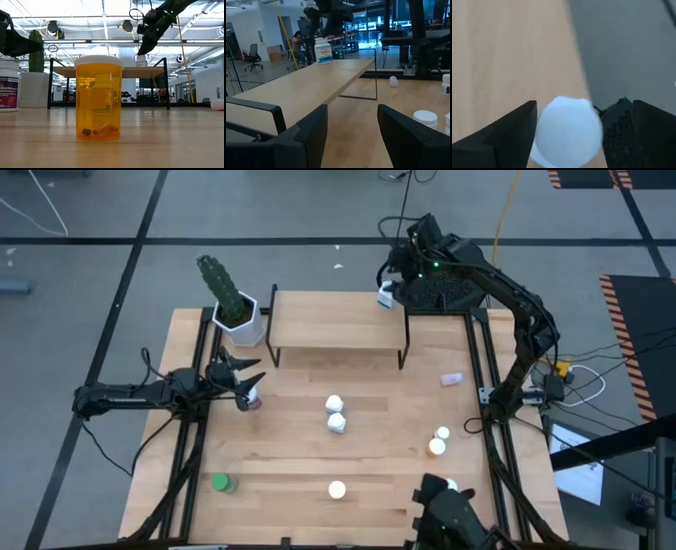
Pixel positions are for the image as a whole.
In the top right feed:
What's the camera depth reading for the blue-white bottle at (568, 135) (cm)? Number only.
10.8
Relative to the gripper's current aim, how far over and up or down is the blue-white bottle at (568, 135) (cm)? Number only. Use signs: + is left and up.
[0.9, -1.4]
